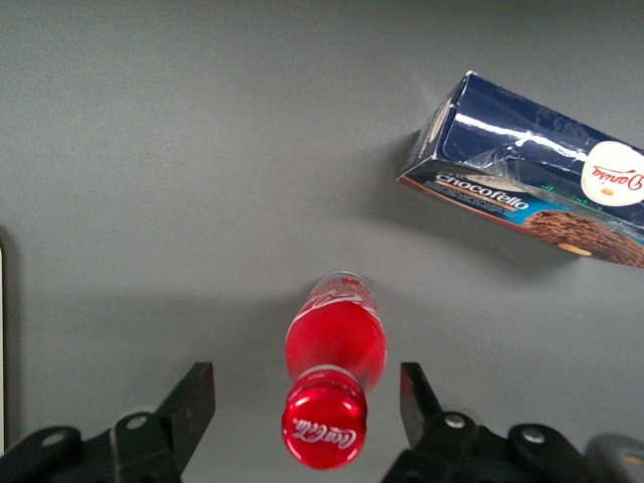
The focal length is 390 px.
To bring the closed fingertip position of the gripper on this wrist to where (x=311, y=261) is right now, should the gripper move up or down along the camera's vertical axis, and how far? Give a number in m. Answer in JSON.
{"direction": "up", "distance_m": 0.038}

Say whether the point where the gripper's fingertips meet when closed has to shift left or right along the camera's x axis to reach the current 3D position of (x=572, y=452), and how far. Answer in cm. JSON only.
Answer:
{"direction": "right", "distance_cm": 6.5}

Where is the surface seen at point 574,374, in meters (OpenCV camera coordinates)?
(0.196, 0.105, 0.304)

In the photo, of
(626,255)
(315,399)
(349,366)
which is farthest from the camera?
(626,255)

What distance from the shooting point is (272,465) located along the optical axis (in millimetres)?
318

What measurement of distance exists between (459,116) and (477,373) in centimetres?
21.7

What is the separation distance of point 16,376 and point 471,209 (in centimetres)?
39.5

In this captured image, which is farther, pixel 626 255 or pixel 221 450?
pixel 221 450

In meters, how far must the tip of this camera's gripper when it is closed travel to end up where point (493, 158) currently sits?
0.128

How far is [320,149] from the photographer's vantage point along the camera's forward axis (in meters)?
0.301

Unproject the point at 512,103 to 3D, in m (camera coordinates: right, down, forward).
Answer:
(0.085, -0.063, 0.176)

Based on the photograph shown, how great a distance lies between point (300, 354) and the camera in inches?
6.67

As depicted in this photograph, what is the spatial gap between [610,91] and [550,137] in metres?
0.176

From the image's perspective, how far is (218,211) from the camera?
1.008 feet

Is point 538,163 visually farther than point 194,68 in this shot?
No

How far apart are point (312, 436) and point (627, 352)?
0.990ft

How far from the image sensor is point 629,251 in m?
0.216

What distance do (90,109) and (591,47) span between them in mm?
390

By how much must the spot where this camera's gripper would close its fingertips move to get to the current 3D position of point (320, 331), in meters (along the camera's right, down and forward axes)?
(0.007, -0.013, 0.020)

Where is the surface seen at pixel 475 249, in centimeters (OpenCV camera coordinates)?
(11.6, 0.6, 30.1)

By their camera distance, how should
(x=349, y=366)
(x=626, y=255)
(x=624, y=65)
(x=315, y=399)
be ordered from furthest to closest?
(x=624, y=65)
(x=626, y=255)
(x=349, y=366)
(x=315, y=399)

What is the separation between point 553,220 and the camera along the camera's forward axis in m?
0.229

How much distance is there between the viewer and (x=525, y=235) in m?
0.298

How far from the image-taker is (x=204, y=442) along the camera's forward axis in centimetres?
31.9

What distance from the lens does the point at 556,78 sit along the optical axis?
0.955 feet

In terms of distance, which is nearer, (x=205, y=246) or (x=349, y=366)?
(x=349, y=366)

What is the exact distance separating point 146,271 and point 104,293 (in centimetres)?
4.1
